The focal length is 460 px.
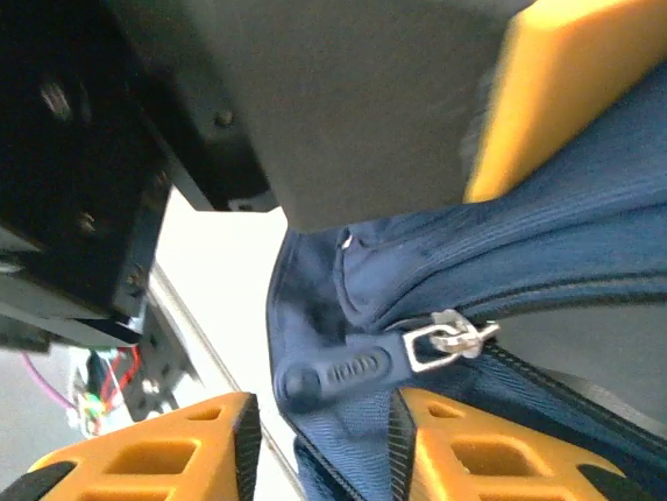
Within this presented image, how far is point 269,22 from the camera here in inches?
1.70

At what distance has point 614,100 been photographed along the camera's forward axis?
0.215 ft

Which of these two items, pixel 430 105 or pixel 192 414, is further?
pixel 192 414

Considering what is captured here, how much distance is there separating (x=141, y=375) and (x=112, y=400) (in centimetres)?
5.0

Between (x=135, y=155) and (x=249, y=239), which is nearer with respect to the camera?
(x=135, y=155)

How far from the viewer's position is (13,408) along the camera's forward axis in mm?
520

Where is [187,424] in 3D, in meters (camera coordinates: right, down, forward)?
(-0.024, 0.028, 0.074)

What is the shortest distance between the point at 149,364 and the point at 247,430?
0.336 m

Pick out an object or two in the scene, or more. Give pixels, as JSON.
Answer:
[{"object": "metal slider", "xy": [455, 339]}]

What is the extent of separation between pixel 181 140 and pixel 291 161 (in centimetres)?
2.1

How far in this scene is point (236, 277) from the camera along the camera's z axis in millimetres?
365

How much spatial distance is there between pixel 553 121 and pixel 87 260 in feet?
0.201

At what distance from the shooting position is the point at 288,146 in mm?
60

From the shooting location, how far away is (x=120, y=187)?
0.064 meters

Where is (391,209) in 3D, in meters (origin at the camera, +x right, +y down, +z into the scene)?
(0.009, -0.007, 0.074)

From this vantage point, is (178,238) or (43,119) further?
(178,238)

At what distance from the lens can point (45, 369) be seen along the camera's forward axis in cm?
50.4

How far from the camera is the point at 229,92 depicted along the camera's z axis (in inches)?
2.11
